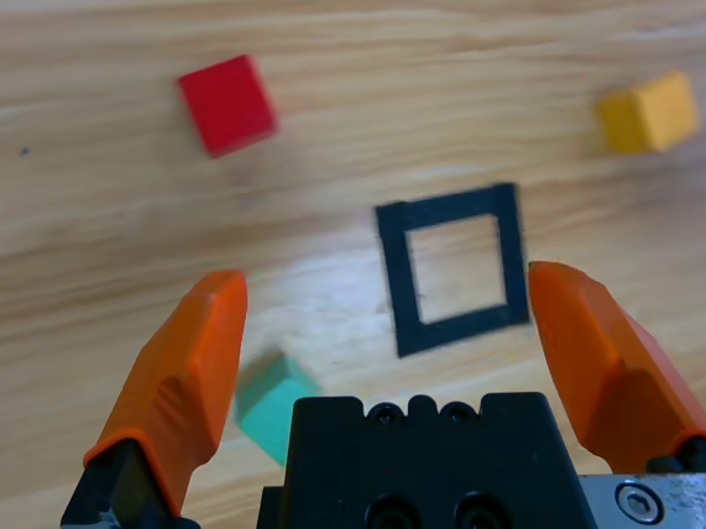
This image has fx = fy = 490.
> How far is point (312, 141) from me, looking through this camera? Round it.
30 centimeters.
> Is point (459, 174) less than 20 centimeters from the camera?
No.
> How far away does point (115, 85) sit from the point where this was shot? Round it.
27 centimeters.
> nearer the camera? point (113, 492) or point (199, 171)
Point (113, 492).
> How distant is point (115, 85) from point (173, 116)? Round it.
3 centimeters.
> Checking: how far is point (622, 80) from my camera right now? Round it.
33 centimeters.
